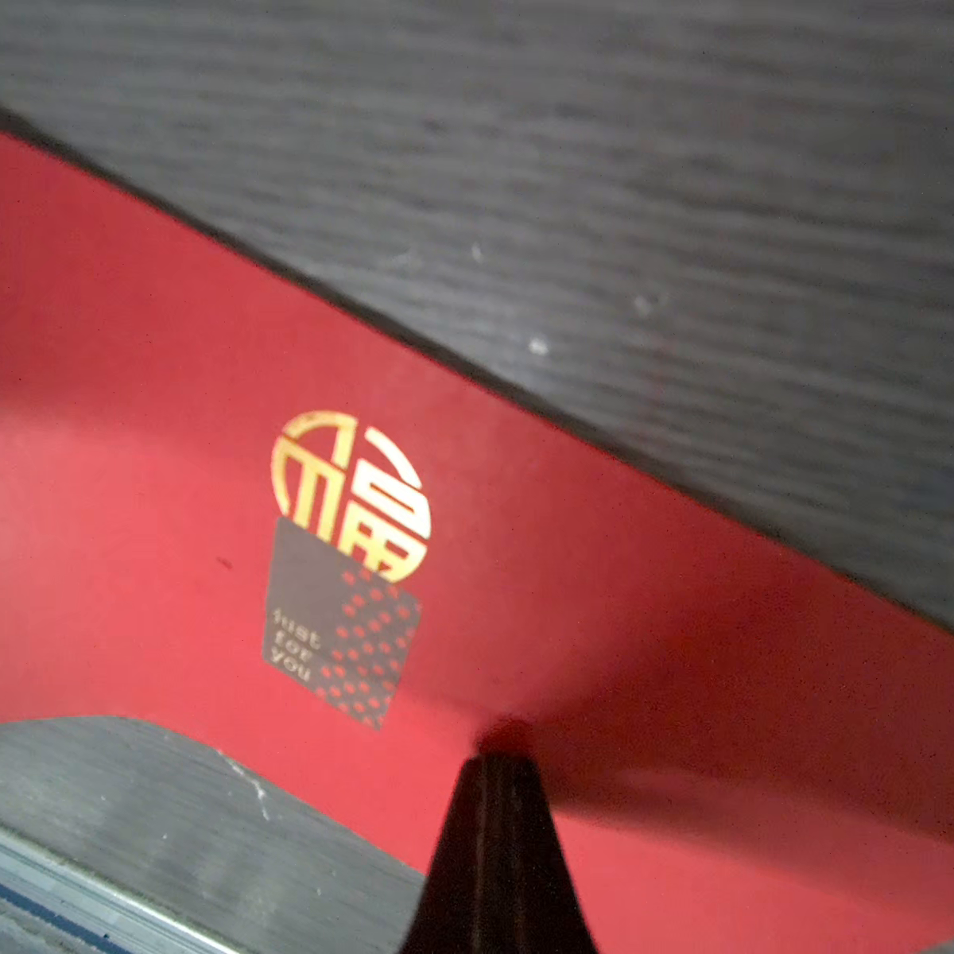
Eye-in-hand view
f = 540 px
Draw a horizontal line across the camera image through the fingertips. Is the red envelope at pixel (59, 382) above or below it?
above
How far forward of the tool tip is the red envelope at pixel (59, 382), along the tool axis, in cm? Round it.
1 centimetre
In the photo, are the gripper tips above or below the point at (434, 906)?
above
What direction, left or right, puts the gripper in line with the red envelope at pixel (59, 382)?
left
